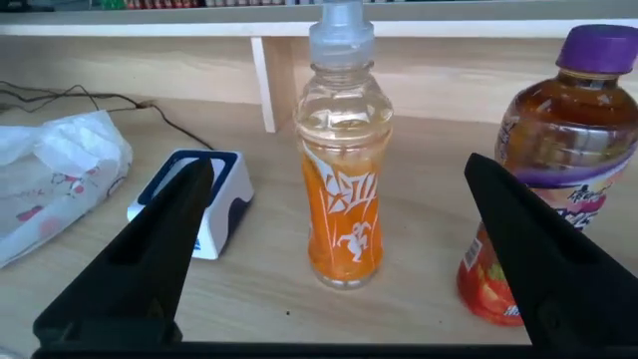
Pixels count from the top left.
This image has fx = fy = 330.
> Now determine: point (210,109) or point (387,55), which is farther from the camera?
Point (210,109) is the more distant one.
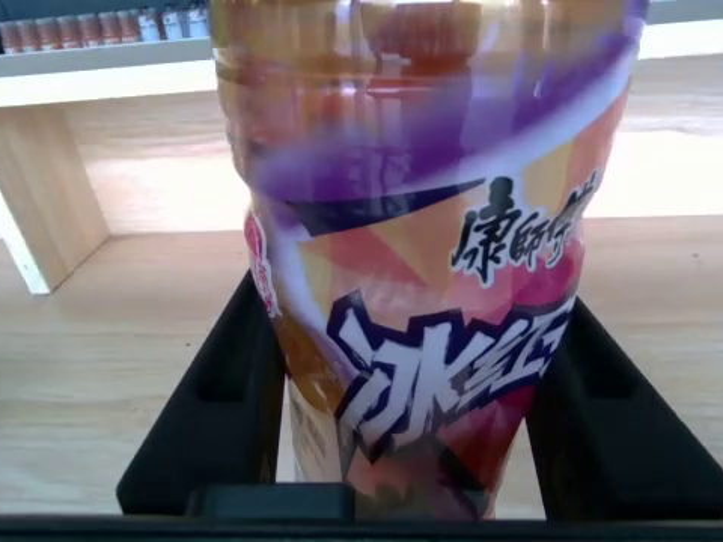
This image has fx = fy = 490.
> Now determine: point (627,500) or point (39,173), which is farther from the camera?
Point (39,173) is the more distant one.
